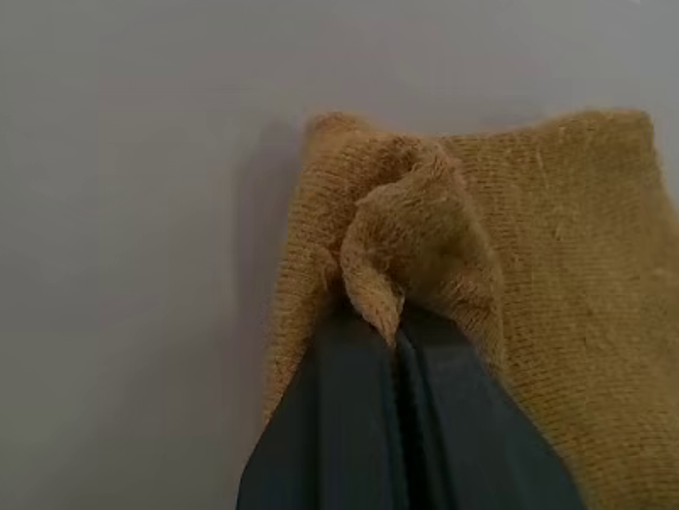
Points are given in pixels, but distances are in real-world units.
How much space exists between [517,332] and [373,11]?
0.086 metres

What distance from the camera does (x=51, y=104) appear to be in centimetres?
10.4

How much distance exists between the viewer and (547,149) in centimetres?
14.7

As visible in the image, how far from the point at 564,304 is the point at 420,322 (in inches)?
2.23

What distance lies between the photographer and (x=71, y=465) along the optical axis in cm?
8.1

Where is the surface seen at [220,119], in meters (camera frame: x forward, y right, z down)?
(0.120, -0.021, -0.024)

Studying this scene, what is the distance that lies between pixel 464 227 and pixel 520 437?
0.040 metres

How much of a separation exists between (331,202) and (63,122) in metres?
0.044

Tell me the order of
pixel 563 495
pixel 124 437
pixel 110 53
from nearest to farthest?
pixel 563 495
pixel 124 437
pixel 110 53

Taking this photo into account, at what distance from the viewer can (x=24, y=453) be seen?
0.079 meters

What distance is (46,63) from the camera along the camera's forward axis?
0.107 meters

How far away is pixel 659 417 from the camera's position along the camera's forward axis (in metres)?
0.130

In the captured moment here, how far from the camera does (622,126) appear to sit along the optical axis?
153mm

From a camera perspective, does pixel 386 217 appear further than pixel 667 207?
No

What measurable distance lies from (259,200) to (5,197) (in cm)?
4.0

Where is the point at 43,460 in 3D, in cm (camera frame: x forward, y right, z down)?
(8.0, -3.6, 2.5)

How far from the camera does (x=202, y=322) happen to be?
98mm

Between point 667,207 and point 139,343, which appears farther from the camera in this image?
point 667,207

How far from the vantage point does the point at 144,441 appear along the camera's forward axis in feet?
0.285

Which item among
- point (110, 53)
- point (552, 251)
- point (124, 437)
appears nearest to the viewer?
point (124, 437)

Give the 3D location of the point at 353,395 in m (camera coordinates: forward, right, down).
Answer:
(0.070, 0.001, 0.015)

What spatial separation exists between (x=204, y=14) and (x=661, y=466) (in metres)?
0.123

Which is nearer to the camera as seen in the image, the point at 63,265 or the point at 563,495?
the point at 563,495
